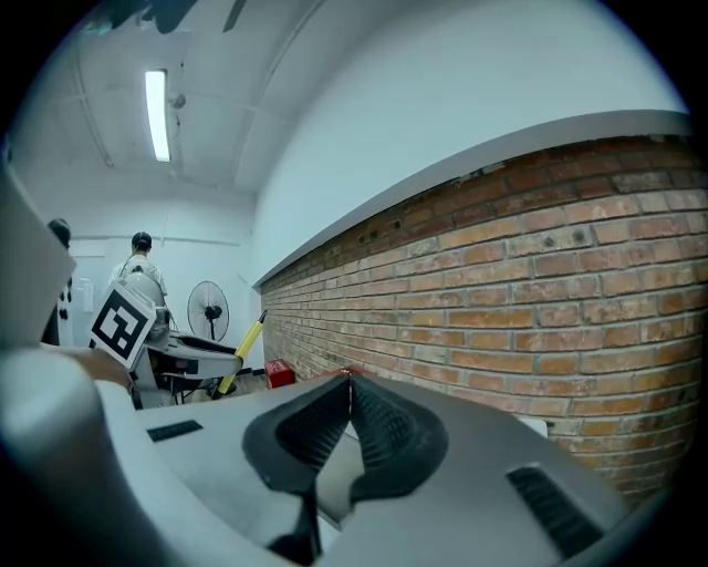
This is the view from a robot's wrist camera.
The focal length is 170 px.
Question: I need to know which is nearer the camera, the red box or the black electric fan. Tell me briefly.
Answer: Pretty sure it's the red box.

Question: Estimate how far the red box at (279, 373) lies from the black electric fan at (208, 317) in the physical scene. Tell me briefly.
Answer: Roughly 121.9 cm in a straight line.

